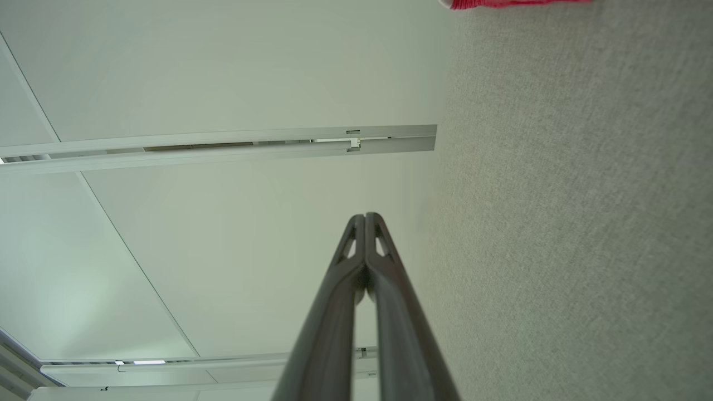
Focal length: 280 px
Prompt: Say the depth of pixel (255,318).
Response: Pixel (255,318) is at a depth of 115.4cm.

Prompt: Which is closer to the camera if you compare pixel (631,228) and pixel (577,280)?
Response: Of pixel (631,228) and pixel (577,280), the one in front from the camera's view is pixel (631,228).

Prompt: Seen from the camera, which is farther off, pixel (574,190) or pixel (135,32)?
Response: As for pixel (574,190) and pixel (135,32), the farther away is pixel (135,32).

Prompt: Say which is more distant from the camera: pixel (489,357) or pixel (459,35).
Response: Of pixel (489,357) and pixel (459,35), the more remote from the camera is pixel (459,35).

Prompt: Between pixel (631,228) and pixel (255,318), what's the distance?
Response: The distance of pixel (631,228) from pixel (255,318) is about 127.0cm.

